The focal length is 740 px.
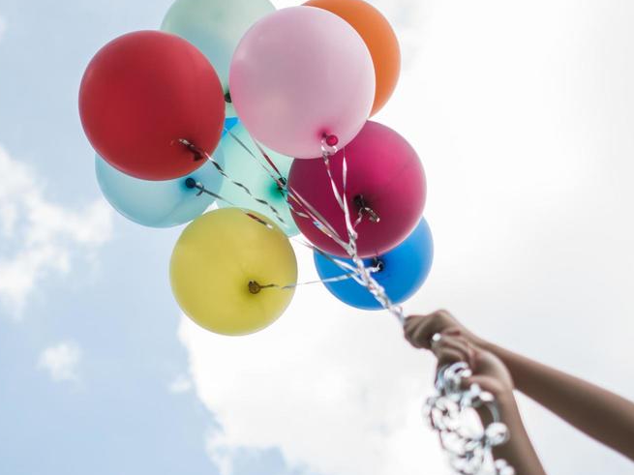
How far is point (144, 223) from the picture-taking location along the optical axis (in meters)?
3.43

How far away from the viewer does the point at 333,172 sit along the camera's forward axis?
2831 millimetres

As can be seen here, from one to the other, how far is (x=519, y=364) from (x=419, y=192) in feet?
4.70

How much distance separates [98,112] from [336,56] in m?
0.89

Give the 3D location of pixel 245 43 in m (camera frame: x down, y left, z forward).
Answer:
(-0.70, 0.27, 2.78)

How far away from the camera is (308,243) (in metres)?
3.02

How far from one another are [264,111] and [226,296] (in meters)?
0.74

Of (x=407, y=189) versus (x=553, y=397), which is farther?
(x=407, y=189)

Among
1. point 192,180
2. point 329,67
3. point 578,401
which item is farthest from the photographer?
point 192,180

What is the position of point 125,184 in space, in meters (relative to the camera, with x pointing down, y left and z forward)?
(-0.24, 0.87, 3.32)

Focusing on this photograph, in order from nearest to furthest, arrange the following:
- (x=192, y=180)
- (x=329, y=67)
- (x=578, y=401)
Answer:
(x=578, y=401), (x=329, y=67), (x=192, y=180)

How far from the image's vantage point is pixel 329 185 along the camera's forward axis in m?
2.80

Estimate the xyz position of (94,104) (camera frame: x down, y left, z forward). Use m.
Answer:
(-0.49, 0.83, 2.76)

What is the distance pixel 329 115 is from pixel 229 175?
2.74 ft

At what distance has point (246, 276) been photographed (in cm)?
296

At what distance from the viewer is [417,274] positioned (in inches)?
125

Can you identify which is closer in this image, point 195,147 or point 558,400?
point 558,400

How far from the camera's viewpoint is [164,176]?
114 inches

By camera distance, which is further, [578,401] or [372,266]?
[372,266]

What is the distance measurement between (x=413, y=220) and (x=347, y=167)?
0.34m

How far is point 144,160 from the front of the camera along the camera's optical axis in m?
2.78

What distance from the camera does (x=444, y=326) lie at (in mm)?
1587

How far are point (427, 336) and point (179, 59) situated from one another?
1.62m
